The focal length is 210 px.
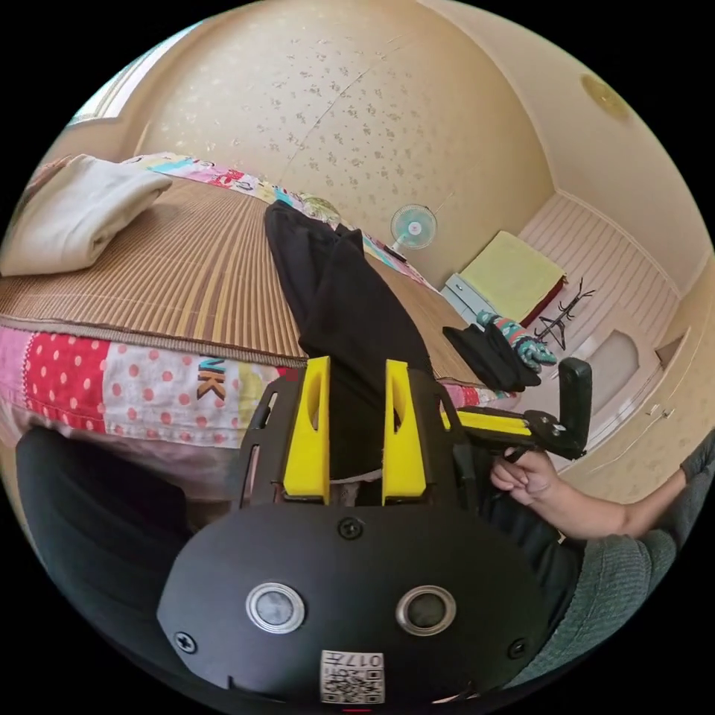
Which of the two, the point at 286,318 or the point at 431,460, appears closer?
the point at 431,460

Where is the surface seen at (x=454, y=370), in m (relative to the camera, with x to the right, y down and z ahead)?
(0.259, 0.012, 0.538)

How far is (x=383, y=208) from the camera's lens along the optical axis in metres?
1.550

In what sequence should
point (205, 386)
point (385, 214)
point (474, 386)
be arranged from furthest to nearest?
point (385, 214) → point (474, 386) → point (205, 386)

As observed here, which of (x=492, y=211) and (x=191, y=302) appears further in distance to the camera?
(x=492, y=211)

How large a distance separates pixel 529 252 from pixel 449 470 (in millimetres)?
2899

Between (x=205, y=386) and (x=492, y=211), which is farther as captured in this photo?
(x=492, y=211)

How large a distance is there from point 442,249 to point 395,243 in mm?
767

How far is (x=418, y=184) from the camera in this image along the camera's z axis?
142.2cm

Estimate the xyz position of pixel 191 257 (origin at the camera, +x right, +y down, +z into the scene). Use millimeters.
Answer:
(-248, -161, 224)

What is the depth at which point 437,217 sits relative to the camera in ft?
5.690

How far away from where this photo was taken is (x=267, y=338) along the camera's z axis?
0.219 metres

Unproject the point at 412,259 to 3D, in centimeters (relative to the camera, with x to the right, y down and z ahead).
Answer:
(57.5, -115.1, 205.4)

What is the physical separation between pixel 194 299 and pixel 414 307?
760mm

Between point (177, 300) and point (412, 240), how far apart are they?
1.849m

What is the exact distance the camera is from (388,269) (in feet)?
3.470

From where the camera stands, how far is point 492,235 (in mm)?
2047

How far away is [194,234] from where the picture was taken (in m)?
0.264

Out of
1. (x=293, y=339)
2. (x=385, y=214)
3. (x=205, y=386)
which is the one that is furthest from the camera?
(x=385, y=214)

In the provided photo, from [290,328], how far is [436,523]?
0.252 metres

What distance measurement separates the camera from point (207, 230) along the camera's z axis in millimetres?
298

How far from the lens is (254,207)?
1.826ft
